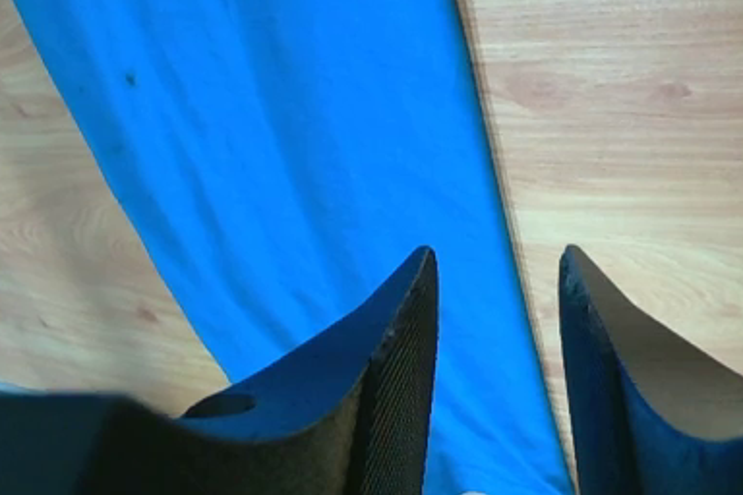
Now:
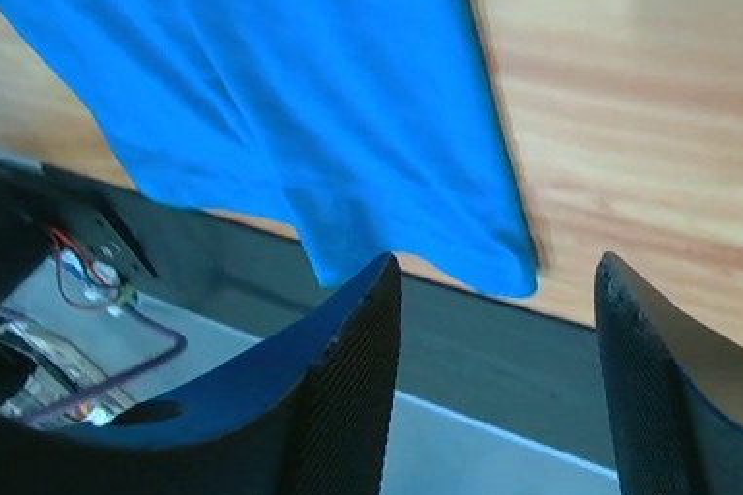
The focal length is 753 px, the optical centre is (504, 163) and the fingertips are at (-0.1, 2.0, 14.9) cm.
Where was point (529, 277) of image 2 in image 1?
out of view
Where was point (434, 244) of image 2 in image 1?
[501, 486]
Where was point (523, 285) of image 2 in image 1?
out of view
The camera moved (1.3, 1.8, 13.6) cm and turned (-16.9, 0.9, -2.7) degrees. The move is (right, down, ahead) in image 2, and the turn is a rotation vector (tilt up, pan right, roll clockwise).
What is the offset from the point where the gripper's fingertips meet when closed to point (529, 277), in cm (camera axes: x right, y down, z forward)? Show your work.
Same point in image 1: out of view, so can't triangulate
Depth by eye ≈ 26.3 cm
Right of the camera = (x - centre x) × depth / focal length = (529 - 504) × 26.3 / 753 = 0.9 cm
Down from the camera = (y - centre y) × depth / focal length = (277 - 163) × 26.3 / 753 = 4.0 cm
Offset = (right, down, depth) - fingertips = (0.9, 4.0, 26.3) - (-0.1, 2.0, 14.9) = (1.0, 2.0, 11.4) cm
Between the fingers? no
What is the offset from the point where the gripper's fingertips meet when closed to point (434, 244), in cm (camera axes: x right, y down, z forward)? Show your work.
Same point in image 1: (501, 486)
Lens distortion: small
With the camera's turn undone = (501, 486) rotated by (16.9, -0.9, 2.7) degrees = (481, 246)
Parallax in x = 481 - 434 = 47 px
Pixels from centre = 481 - 504 = -23 px
Depth = (focal length × move right - pixels from centre × move ahead) / parallax = (753 × 1.3 - (-23) × 13.6) / 47 = (978.9 - (-312.8)) / 47 = 1291.7 / 47 = 27.5 cm
Right of the camera = (x - centre x) × depth / focal length = (434 - 504) × 27.5 / 753 = -2.6 cm
Down from the camera = (y - centre y) × depth / focal length = (244 - 163) × 27.5 / 753 = 3.0 cm
Offset = (right, down, depth) - fingertips = (-2.6, 3.0, 27.5) - (-0.1, 2.0, 14.9) = (-2.5, 1.0, 12.6) cm
Between the fingers? no
